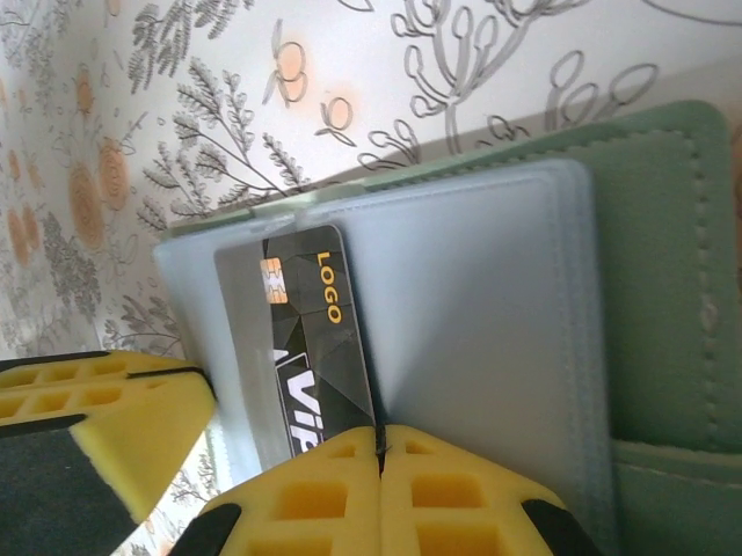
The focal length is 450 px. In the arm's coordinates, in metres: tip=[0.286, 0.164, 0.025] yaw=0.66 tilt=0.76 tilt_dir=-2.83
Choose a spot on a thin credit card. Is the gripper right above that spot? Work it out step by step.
Thin credit card: pixel (318, 352)
Spot straight below the gripper: (416, 426)
Offset right in the picture: about -0.021 m
Offset up in the picture: about 0.016 m
Picture right, in the arm's axes = (cos(yaw), sin(yaw)) = (cos(0.66), sin(0.66)) = (0.790, 0.613)
Picture up, in the arm's axes = (-sin(yaw), cos(yaw)) = (-0.613, 0.790)
Move = offset right * picture right + offset up * picture up = -0.021 * (0.790, 0.613) + 0.016 * (-0.613, 0.790) = (-0.026, 0.000) m
Goal = tip + move = (0.286, 0.164) + (-0.026, 0.000) = (0.260, 0.164) m
Distance to move = sqrt((-0.026)^2 + 0.000^2) = 0.026 m
Lined up (within 0.02 m)? 0.026 >= 0.02, so no
